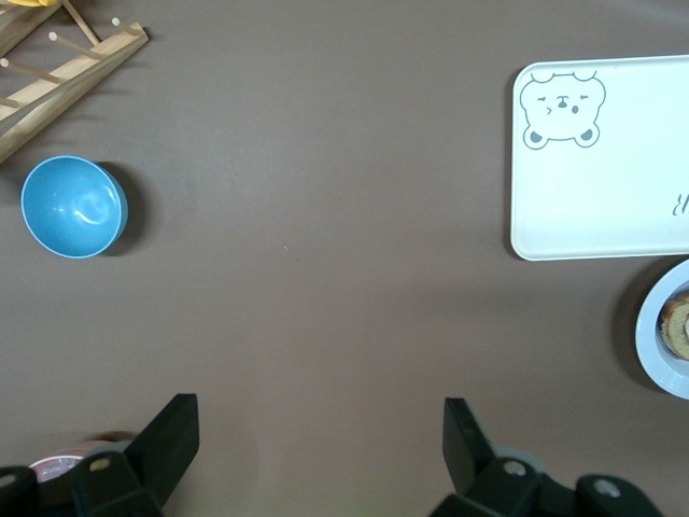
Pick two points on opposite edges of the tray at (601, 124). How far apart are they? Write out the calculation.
Physical size: about 26.6 cm
Opposite edges: (600, 60), (600, 256)
Size in pixels = 256 - 60 = 196 px
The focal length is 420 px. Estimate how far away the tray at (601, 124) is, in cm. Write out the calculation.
Distance = focal length * physical size / size in pixels = 420 * 26.6 / 196 = 57.0 cm
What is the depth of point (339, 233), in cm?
60.4
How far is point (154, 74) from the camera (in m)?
0.575
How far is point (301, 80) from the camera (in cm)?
57.2
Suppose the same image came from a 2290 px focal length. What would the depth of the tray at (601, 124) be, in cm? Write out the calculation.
Distance = focal length * physical size / size in pixels = 2290 * 26.6 / 196 = 310.8 cm
